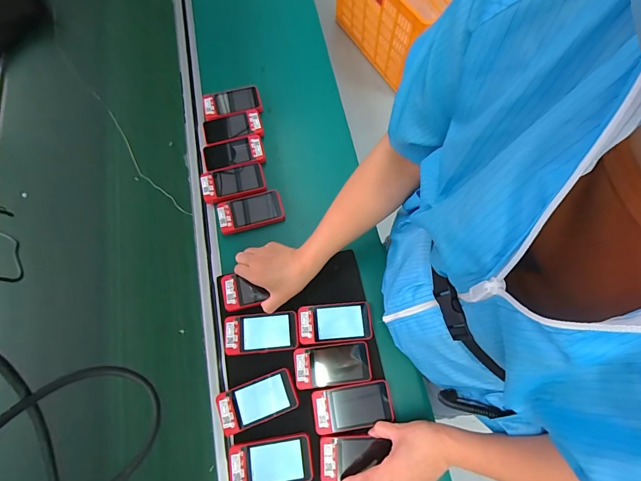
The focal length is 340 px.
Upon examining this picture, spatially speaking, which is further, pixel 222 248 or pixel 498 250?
pixel 222 248

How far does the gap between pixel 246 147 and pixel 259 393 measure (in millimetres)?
465

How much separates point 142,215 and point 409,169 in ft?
1.76

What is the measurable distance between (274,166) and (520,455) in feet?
1.94

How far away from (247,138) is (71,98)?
2.028 feet

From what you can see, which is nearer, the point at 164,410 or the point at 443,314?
the point at 443,314

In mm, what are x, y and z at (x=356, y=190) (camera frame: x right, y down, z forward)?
(48, -66, 454)

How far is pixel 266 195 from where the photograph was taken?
0.66 m

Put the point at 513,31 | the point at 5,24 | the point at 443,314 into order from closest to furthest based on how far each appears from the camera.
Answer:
the point at 513,31 < the point at 443,314 < the point at 5,24

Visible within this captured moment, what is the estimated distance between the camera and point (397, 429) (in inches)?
19.10

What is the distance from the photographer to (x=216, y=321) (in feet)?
2.00

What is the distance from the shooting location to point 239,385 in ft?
1.77

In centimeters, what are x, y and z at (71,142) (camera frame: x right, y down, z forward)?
(-74.4, -29.2, 102.5)

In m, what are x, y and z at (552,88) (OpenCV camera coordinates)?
(0.137, -0.089, 0.203)

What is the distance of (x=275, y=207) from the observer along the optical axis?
647mm

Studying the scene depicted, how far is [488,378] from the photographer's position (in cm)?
37.0

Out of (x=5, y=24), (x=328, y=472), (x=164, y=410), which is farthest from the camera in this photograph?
(x=5, y=24)

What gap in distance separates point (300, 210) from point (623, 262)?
1.776ft

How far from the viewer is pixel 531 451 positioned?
15.01 inches

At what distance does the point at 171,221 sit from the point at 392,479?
56.1 centimetres

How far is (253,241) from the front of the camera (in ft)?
2.18

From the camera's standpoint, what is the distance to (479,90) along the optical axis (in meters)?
0.25

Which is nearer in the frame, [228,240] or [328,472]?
[328,472]
